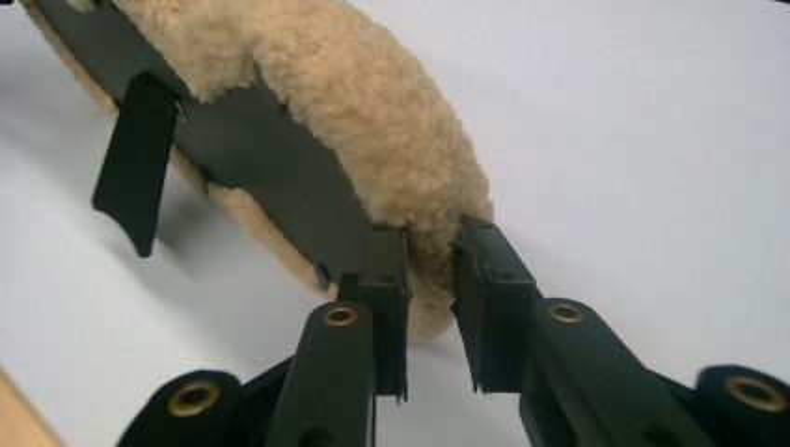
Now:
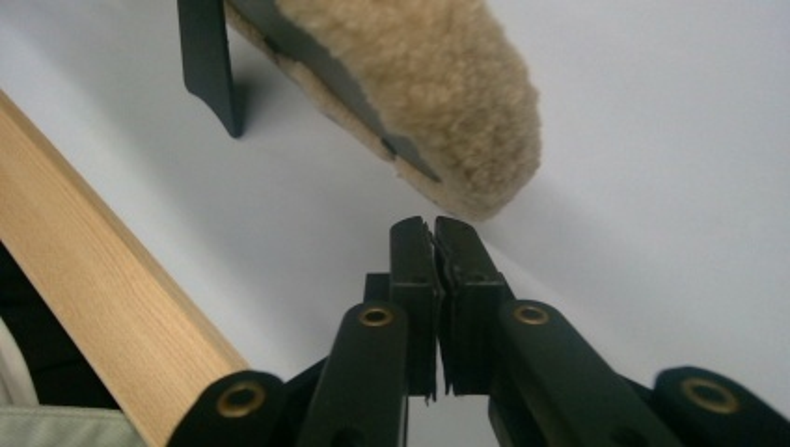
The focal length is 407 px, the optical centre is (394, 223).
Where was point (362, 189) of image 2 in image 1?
[291, 324]
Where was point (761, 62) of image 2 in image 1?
[656, 164]
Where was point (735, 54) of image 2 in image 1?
[633, 158]
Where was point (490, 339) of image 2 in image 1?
on the gripper
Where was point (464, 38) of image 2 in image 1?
moved
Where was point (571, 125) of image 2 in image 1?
hidden
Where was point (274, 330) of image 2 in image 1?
out of view
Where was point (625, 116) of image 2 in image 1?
[544, 224]
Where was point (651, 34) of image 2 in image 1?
[559, 142]
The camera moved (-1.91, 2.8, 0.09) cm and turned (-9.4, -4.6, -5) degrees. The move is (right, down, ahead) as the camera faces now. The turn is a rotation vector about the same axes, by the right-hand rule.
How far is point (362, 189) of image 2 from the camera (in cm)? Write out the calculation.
Match in image 1: (291, 324)
Lens distortion: small
Without the rotation = (291, 324) rotated by (9.4, 4.6, 5) degrees = (322, 247)
Disparity in y = 247 - 189 = 58 px
Pixels from centre = 247 - 223 = 24 px
Depth = (focal length * move down - pixels from centre * move ahead) / disparity = (407 * 2.8 - 24 * 0.09) / 58 = (1139.6 - 2.16) / 58 = 1137.44 / 58 = 19.6 cm
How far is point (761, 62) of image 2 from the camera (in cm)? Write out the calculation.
Match in image 1: (656, 164)
Lens distortion: small
Without the rotation = (656, 164) rotated by (9.4, 4.6, 5) degrees = (723, 115)
Disparity in y = 115 - 62 = 53 px
Pixels from centre = 115 - 223 = -108 px
Depth = (focal length * move down - pixels from centre * move ahead) / disparity = (407 * 2.8 - (-108) * 0.09) / 53 = (1139.6 - (-9.72)) / 53 = 1149.32 / 53 = 21.7 cm
